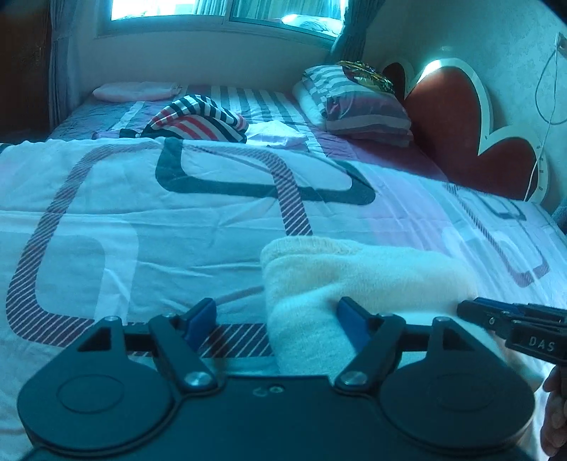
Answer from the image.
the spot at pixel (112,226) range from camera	19 cm
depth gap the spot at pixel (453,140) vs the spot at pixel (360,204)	80 cm
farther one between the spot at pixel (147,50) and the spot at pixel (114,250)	The spot at pixel (147,50)
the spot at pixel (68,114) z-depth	116 cm
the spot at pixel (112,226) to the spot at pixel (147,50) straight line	174 cm
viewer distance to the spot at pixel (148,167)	26 cm
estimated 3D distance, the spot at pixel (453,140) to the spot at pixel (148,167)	143 cm
